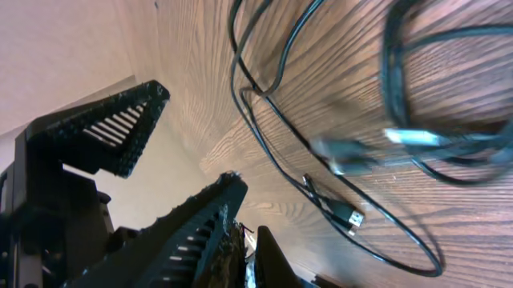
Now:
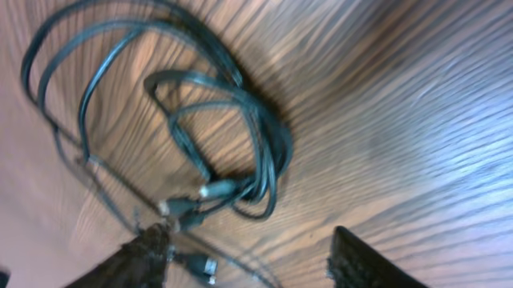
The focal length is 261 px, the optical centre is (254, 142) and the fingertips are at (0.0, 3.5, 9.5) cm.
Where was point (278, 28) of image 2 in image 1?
out of view
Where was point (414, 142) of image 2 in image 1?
out of view
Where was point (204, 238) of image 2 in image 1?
[362, 188]
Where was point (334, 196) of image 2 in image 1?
out of view
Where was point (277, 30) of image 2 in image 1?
out of view
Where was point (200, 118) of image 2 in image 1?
[444, 51]
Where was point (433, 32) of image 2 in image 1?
out of view
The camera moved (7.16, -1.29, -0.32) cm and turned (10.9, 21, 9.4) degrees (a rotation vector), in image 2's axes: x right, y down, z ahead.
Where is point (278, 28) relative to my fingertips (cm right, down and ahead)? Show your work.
Same point in image 1: out of view, so can't triangulate
Estimated depth ≈ 11.5 cm
Right of the camera = (x - centre x) · depth / focal length = (278 - 254) · 11.5 / 261 = 1.1 cm
Down from the camera = (y - centre y) · depth / focal length = (28 - 142) · 11.5 / 261 = -5.0 cm
From the fingertips = (right, down, depth) - fingertips = (1.1, -5.0, 11.5) - (0.0, 3.5, 9.5) = (1.1, -8.5, 2.0) cm
Between the fingers? no
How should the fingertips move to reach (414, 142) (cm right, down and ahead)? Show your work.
Same point in image 1: out of view, so can't triangulate
Estimated depth ≈ 11.7 cm
Right of the camera = (x - centre x) · depth / focal length = (414 - 254) · 11.7 / 261 = 7.2 cm
Down from the camera = (y - centre y) · depth / focal length = (142 - 142) · 11.7 / 261 = 0.0 cm
From the fingertips = (right, down, depth) - fingertips = (7.2, 0.0, 11.7) - (0.0, 3.5, 9.5) = (7.2, -3.5, 2.2) cm
Between the fingers? no
